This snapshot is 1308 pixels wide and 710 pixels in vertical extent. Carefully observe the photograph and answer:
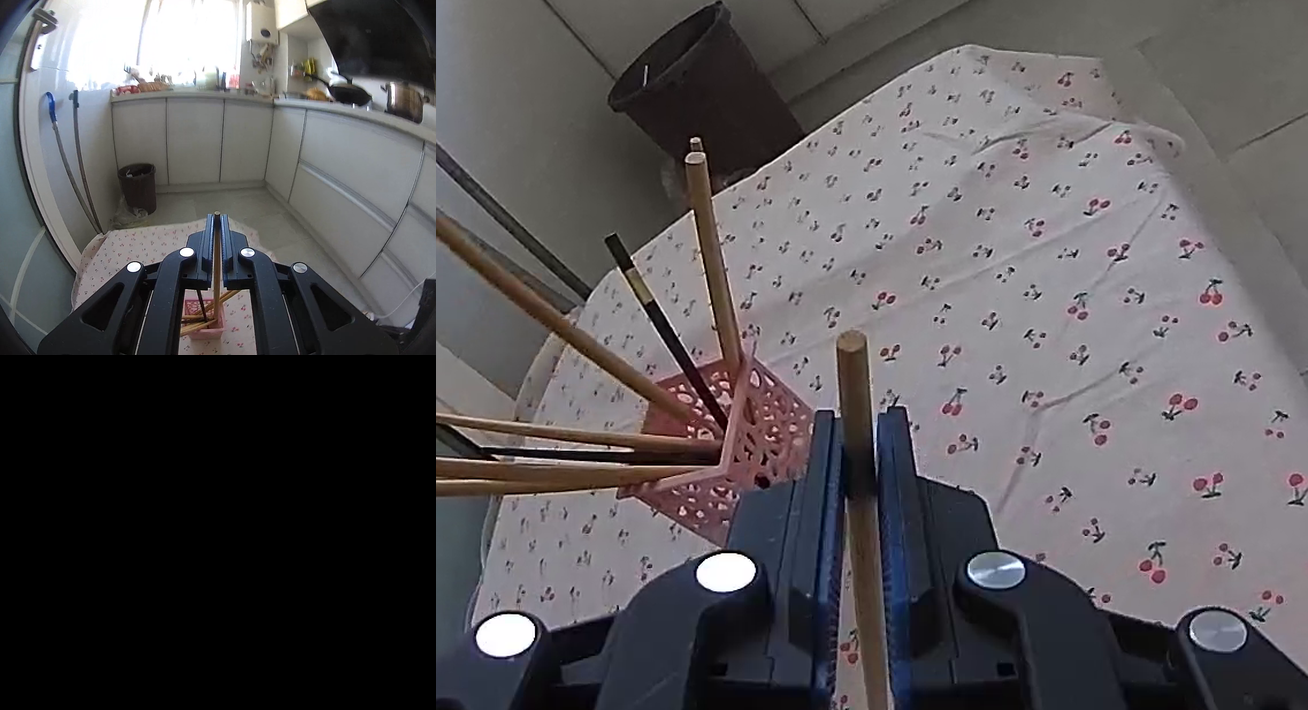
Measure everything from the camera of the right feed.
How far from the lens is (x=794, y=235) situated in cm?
57.4

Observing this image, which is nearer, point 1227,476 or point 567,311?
point 1227,476

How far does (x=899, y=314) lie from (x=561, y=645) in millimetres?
399

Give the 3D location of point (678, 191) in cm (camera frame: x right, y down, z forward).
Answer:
(-34.3, -28.2, 119.6)

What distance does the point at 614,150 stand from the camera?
1.23 metres

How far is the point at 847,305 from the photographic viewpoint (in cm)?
49.6

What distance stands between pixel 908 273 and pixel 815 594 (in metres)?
0.41

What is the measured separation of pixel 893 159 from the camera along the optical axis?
0.56 metres

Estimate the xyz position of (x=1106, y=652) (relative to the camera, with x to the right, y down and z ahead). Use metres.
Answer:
(0.024, 0.032, 0.067)

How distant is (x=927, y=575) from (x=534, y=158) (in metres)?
1.15

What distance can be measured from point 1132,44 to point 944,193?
64.2cm

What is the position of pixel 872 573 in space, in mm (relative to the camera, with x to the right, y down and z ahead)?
(0, 40, 127)

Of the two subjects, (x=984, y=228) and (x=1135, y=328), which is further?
(x=984, y=228)

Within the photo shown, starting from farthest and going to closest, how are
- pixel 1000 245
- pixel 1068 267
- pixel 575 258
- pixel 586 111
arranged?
pixel 586 111 > pixel 575 258 > pixel 1000 245 > pixel 1068 267

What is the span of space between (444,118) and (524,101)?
0.20m

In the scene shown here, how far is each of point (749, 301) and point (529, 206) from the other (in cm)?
63.9

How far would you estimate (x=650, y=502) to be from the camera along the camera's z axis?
350 millimetres

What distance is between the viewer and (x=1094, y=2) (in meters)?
1.04

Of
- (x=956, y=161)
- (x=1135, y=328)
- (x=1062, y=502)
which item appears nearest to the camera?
(x=1062, y=502)

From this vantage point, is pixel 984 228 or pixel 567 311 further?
pixel 567 311

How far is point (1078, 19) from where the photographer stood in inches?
40.87

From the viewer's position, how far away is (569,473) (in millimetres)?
308

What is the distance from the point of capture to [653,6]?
3.932ft
